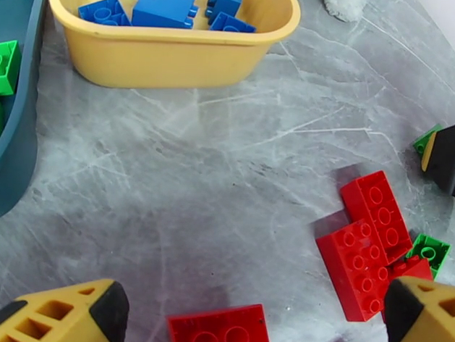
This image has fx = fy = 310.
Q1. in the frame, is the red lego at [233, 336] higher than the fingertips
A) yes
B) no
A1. B)

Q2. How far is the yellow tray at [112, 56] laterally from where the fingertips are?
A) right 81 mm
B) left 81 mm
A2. B)

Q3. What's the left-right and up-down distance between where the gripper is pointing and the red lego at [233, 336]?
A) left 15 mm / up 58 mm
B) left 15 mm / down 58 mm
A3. B)

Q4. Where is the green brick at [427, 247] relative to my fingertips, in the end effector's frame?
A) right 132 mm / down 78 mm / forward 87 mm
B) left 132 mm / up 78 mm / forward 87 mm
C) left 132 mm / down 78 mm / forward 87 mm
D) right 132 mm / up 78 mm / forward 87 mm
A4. A)

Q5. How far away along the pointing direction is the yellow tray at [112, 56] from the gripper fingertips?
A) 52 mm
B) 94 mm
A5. B)

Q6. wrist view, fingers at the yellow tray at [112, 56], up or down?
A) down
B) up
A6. B)

